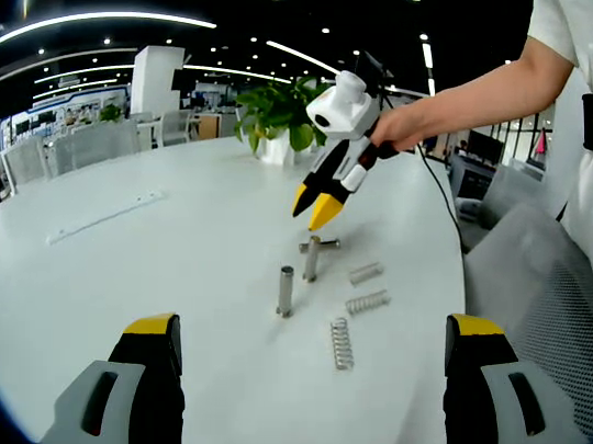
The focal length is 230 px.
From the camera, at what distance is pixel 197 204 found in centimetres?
42.9

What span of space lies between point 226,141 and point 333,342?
43.64 inches

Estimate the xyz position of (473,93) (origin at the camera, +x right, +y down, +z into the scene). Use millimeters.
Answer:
(220, -162, 194)

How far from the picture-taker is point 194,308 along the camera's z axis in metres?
0.213

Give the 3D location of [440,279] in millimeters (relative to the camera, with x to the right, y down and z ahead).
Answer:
(213, 85, 289)

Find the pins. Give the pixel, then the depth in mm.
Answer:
(286, 289), 204 mm

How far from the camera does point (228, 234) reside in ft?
1.144

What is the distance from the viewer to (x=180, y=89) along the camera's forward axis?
120.53 inches

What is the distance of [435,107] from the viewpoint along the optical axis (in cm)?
23.6

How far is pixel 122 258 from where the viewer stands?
256mm

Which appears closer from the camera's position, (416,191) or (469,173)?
(416,191)

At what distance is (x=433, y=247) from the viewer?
372mm

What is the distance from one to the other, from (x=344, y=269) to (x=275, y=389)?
0.186 metres

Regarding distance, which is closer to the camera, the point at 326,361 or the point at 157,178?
the point at 326,361

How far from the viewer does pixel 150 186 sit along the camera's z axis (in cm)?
49.0

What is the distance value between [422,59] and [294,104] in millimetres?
5122

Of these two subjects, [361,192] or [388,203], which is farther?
[361,192]

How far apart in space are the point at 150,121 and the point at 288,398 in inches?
153.02
